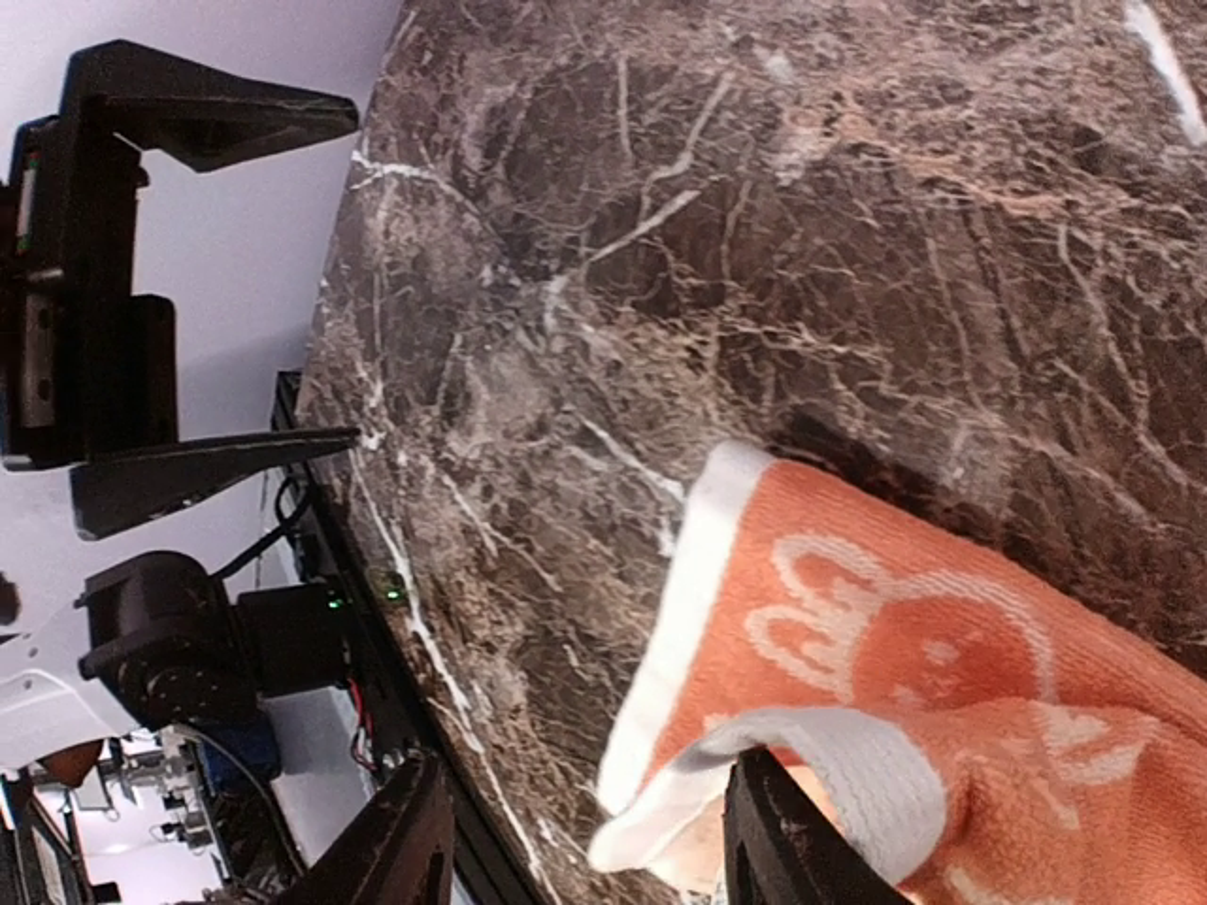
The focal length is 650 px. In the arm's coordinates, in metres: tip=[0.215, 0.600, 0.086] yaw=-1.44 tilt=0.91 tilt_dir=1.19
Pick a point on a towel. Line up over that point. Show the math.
Towel: at (994, 743)
Spot straight below the gripper: (785, 679)
Error right in the picture ≈ 0.052 m
Error up in the picture ≈ 0.006 m, ignoring height (the point only appears below the landing spot because of the viewpoint)
Picture right, in the arm's axes = (cos(yaw), sin(yaw)) = (cos(-1.44), sin(-1.44)) = (0.130, -0.991)
Picture up, in the arm's axes = (-sin(yaw), cos(yaw)) = (0.991, 0.130)
Move = error right × picture right + error up × picture up = 0.052 × (0.130, -0.991) + 0.006 × (0.991, 0.130) = (0.013, -0.051) m
Target = tip + move = (0.215, 0.600) + (0.013, -0.051) = (0.228, 0.549) m
Distance to move = √(0.013² + (-0.051)²) = 0.053 m
Already lined up (within 0.02 m)? 0.053 ≥ 0.02, so no
